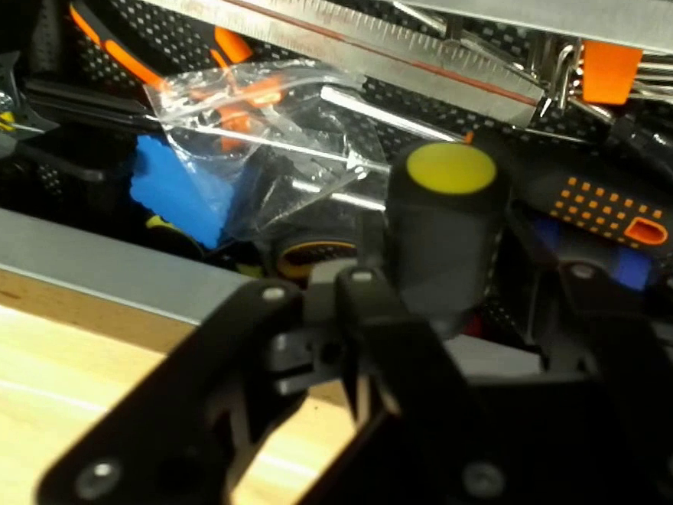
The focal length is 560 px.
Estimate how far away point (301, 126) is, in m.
0.310
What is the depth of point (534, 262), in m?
0.132
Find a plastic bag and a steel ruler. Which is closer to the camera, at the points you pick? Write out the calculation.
Plastic bag: at (259, 136), depth ≈ 31.1 cm
Steel ruler: at (252, 6), depth ≈ 27.2 cm
Comparison: 27.2 < 31.1
Closer: steel ruler
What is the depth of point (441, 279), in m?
0.151
